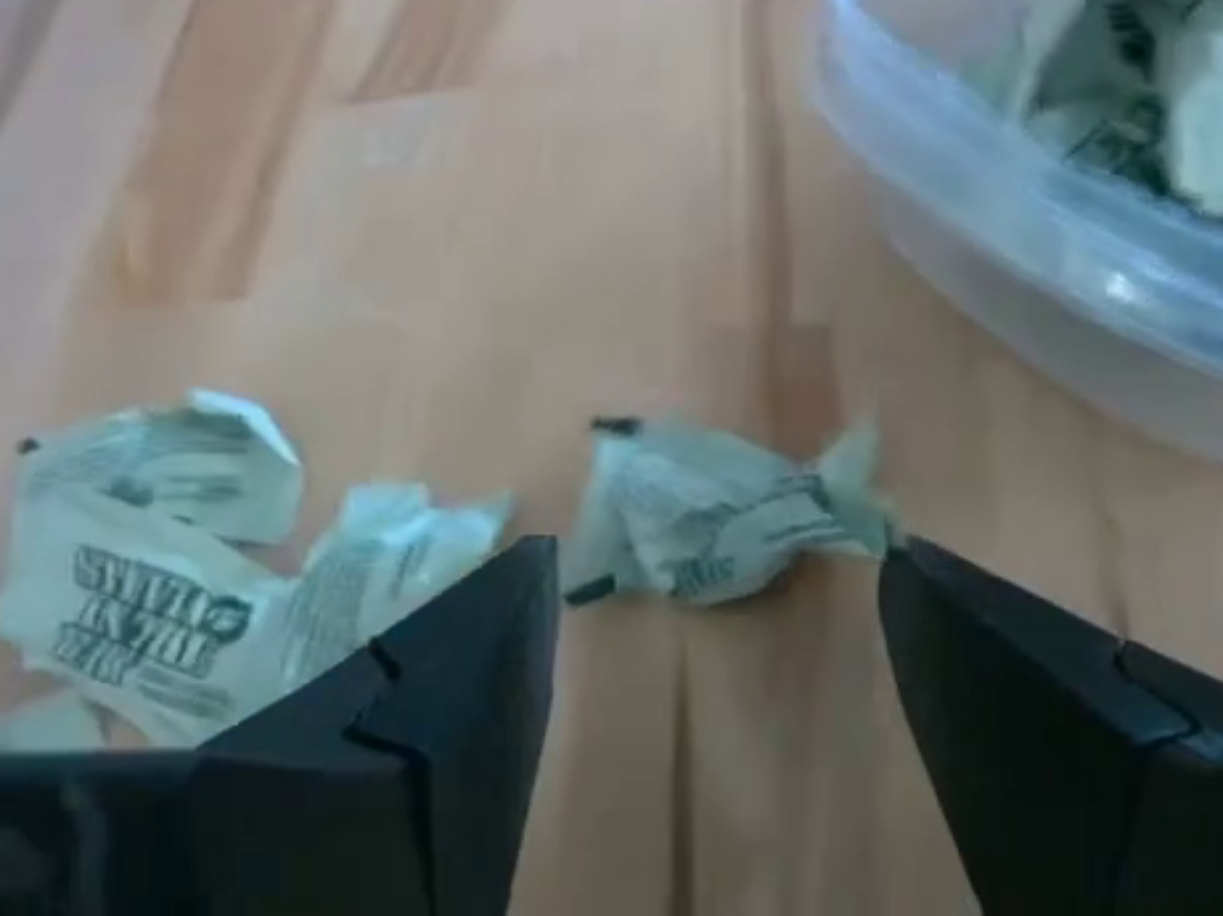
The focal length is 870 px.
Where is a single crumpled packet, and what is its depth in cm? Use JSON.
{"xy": [716, 514], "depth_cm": 11.2}
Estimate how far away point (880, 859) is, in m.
0.101
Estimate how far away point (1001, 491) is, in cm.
11.7
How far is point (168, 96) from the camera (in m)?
0.199
